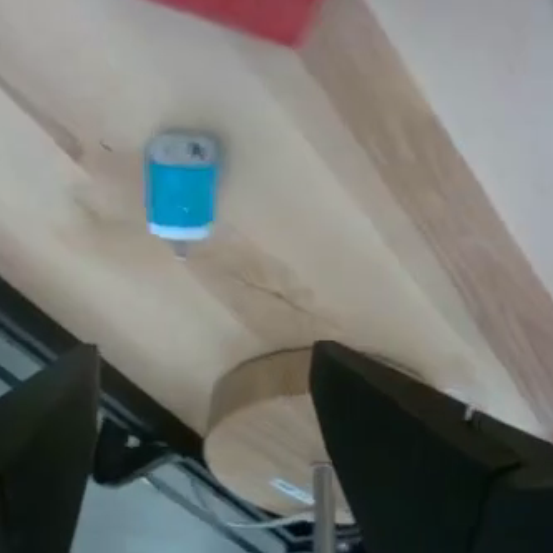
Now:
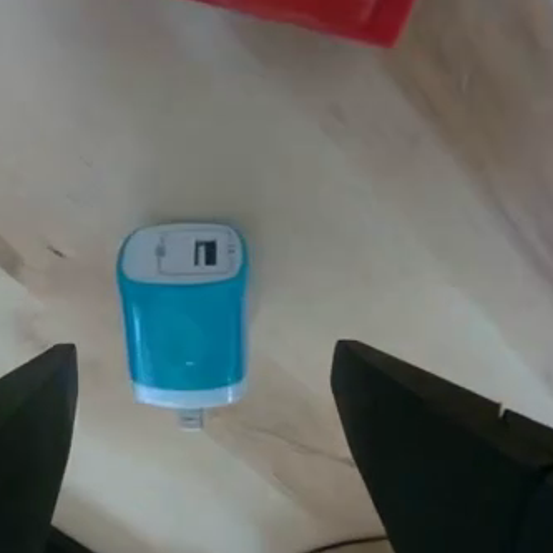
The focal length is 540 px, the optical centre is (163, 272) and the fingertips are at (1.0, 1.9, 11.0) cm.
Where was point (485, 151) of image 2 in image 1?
[353, 109]
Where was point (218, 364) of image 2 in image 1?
[199, 212]
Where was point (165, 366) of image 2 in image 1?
[169, 211]
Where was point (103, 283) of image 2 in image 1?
[132, 167]
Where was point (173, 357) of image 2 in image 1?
[175, 206]
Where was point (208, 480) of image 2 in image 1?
[187, 305]
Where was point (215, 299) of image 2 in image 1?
[199, 177]
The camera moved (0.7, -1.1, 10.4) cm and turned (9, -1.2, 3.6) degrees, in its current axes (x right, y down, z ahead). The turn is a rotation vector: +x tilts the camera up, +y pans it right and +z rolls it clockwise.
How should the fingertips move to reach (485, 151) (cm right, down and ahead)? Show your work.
Match in image 1: (353, 109)
Lens distortion: small
With the camera's turn undone = (353, 109) rotated by (-9, 1.2, -3.6) degrees = (351, 186)
Parallax in x = 351 - 485 = -134 px
Pixels from centre = 351 - 163 = 188 px
Depth = (focal length × move right - pixels from centre × move ahead) / parallax = (540 × 0.7 - 188 × 10.4) / (-134) = (378 - 1955.2) / (-134) = -1577.2 / (-134) = 11.8 cm
Right of the camera = (x - centre x) × depth / focal length = (485 - 163) × 11.8 / 540 = 7.0 cm
Down from the camera = (y - centre y) × depth / focal length = (151 - 272) × 11.8 / 540 = -2.6 cm
From the fingertips = (right, down, depth) - fingertips = (7.0, -2.6, 11.8) - (1.0, 1.9, 11.0) = (6.0, -4.5, 0.8) cm
Would closing now pinch that exact spot? no
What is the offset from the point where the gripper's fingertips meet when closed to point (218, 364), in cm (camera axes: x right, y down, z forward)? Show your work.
Match in image 1: (199, 212)
Lens distortion: small
With the camera's turn undone = (199, 212) rotated by (-9, 1.2, -3.6) degrees = (209, 295)
Parallax in y = 295 - 364 = -69 px
Pixels from centre = 295 - 272 = 23 px
Depth = (focal length × move down - pixels from centre × move ahead) / parallax = (540 × (-1.1) - 23 × 10.4) / (-69) = (-594 - 239.2) / (-69) = -833.2 / (-69) = 12.1 cm
Right of the camera = (x - centre x) × depth / focal length = (218 - 163) × 12.1 / 540 = 1.2 cm
Down from the camera = (y - centre y) × depth / focal length = (364 - 272) × 12.1 / 540 = 2.1 cm
From the fingertips = (right, down, depth) - fingertips = (1.2, 2.1, 12.1) - (1.0, 1.9, 11.0) = (0.2, 0.2, 1.1) cm
Would closing now pinch that exact spot? maybe
